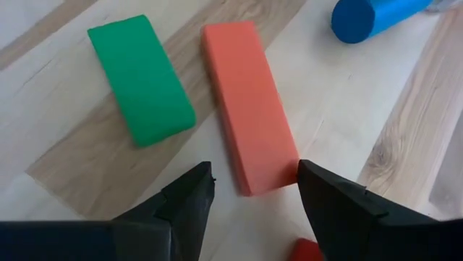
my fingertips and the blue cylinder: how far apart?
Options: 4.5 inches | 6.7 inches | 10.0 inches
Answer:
4.5 inches
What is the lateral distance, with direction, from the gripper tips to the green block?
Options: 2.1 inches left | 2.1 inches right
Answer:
2.1 inches left
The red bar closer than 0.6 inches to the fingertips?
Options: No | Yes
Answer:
No
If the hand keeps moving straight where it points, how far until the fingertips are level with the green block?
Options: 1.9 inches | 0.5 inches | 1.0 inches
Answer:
0.5 inches
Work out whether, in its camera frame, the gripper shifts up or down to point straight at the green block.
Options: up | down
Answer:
up
